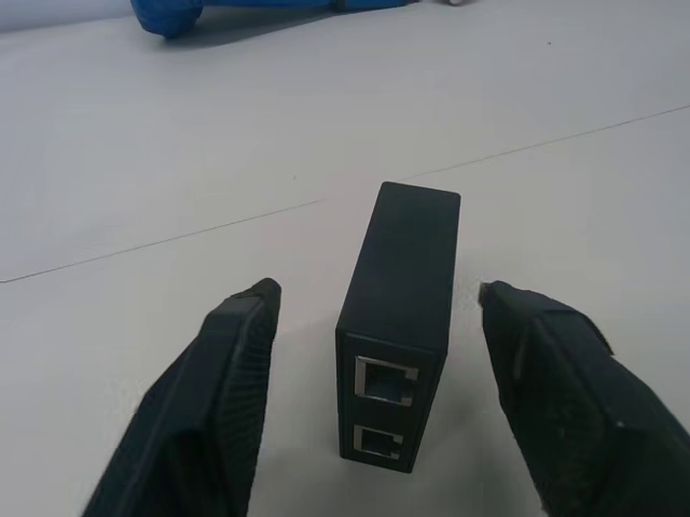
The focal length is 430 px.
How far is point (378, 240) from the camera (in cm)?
10.1
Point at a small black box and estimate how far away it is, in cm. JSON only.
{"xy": [394, 323], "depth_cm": 8.2}
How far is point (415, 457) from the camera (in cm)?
10.0
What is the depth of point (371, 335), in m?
0.080
